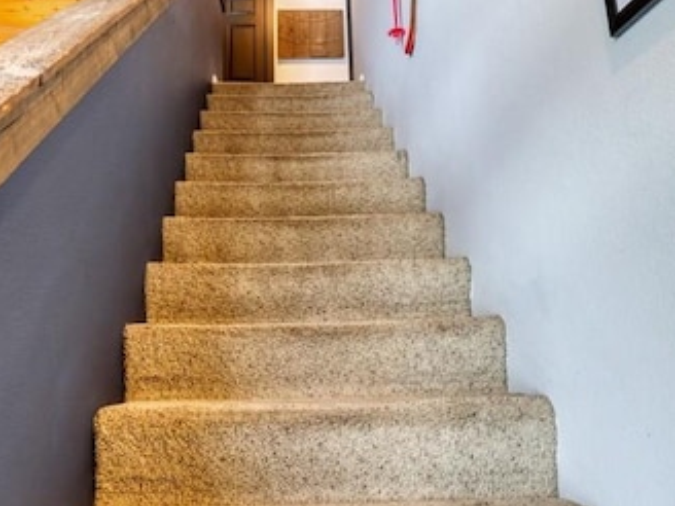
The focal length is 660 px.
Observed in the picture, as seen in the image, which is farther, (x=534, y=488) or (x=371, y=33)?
(x=371, y=33)

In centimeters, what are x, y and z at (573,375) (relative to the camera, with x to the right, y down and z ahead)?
(43, 22, 136)

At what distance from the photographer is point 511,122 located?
63.3 inches

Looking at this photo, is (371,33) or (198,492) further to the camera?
(371,33)

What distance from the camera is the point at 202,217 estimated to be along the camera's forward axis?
2275 mm

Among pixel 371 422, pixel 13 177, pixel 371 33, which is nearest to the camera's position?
pixel 13 177

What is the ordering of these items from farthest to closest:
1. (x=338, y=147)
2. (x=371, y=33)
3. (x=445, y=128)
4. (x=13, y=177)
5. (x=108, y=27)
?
(x=371, y=33) > (x=338, y=147) > (x=445, y=128) > (x=108, y=27) > (x=13, y=177)

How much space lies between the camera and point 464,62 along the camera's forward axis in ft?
6.40

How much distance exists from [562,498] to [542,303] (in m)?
0.37

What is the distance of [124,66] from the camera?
4.98 feet

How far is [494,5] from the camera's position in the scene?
168 cm

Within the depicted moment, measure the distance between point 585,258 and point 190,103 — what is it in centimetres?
188

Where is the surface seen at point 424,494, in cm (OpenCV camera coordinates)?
(16, 45, 138)

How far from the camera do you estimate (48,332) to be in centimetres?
102

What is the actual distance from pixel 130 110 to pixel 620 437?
123cm

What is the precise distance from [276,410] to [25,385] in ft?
1.82

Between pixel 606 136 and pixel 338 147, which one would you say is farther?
pixel 338 147

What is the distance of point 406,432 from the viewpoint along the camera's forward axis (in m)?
1.39

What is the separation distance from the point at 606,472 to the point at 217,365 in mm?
794

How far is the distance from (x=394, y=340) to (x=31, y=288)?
911 millimetres

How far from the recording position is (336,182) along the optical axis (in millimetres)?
2545

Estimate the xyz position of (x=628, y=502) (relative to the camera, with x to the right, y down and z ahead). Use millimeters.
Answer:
(455, 388, 1195)

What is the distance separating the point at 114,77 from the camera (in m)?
1.41
